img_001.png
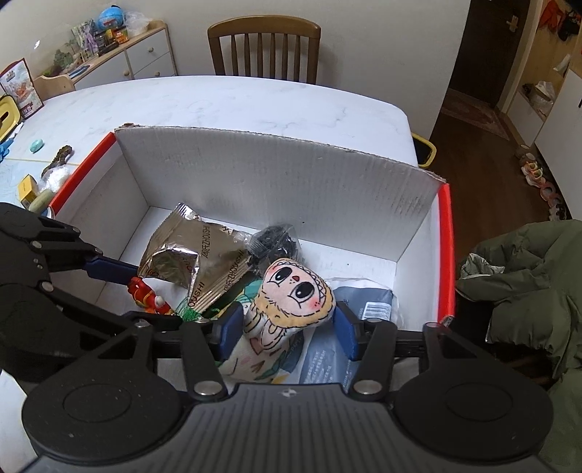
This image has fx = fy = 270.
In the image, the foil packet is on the left.
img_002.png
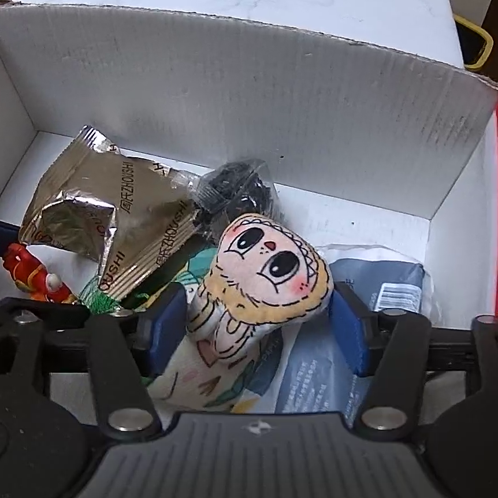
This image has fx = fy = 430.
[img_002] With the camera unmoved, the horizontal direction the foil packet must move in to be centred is right.
